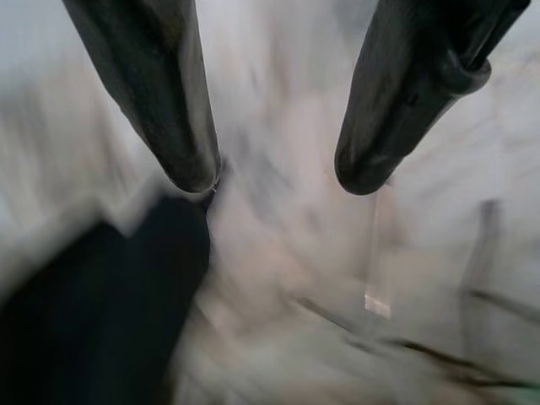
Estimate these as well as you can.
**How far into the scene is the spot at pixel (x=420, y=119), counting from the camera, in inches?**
2.6 inches

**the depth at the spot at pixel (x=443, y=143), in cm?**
79.1 centimetres

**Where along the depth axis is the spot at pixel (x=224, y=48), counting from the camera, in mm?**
683 millimetres

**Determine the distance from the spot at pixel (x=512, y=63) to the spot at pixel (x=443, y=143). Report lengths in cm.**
21.4 centimetres

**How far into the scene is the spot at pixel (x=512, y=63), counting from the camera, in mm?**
730 millimetres

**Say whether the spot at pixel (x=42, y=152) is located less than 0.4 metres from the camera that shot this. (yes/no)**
no

